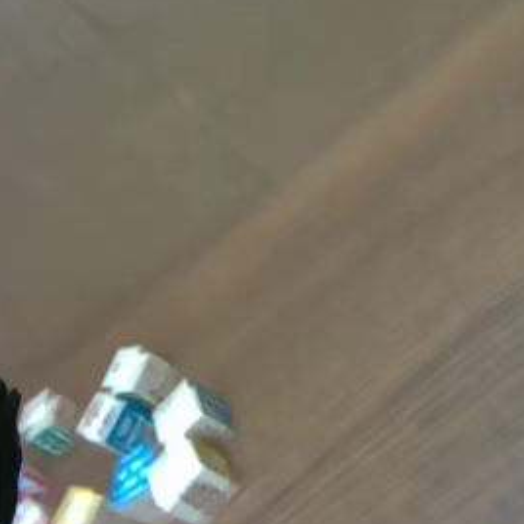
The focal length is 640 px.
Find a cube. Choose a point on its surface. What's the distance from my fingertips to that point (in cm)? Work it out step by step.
Where the fingertips would meet: at (348, 414), depth ≈ 9.5 cm
Cube: at (192, 415), depth ≈ 37.0 cm
Ahead = object depth - fingertip depth = 37.0 - 9.5 = 27.5 cm
Right of the fingertips ≈ -9.2 cm
Down from the fingertips ≈ 10.2 cm
Straight-line distance = √(ahead² + right² + down²) = √(27.5² + (-9.2)² + 10.2²) = 30.7 cm
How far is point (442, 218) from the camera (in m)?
0.387
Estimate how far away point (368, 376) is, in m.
0.342
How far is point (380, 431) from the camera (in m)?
0.314
